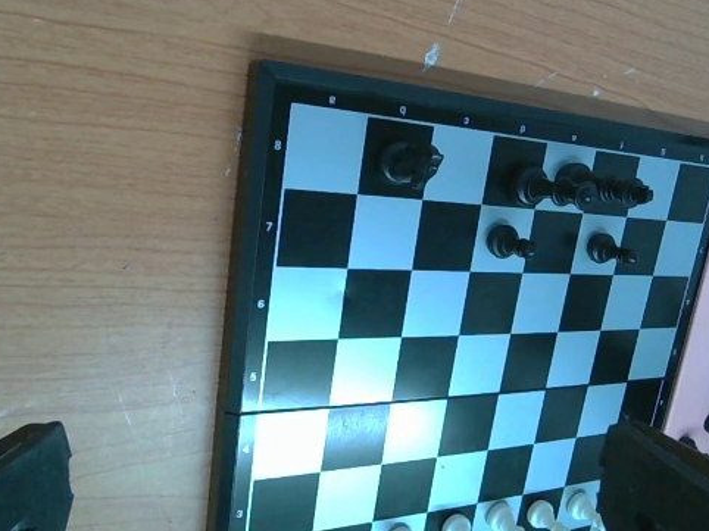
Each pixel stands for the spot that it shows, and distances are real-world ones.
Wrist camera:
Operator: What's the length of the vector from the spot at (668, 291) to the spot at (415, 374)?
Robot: 168 millimeters
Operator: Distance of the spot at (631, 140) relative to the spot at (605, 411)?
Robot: 154 millimeters
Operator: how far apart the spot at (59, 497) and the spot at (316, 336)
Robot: 158 millimeters
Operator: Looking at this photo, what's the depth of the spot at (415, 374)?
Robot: 273 millimeters
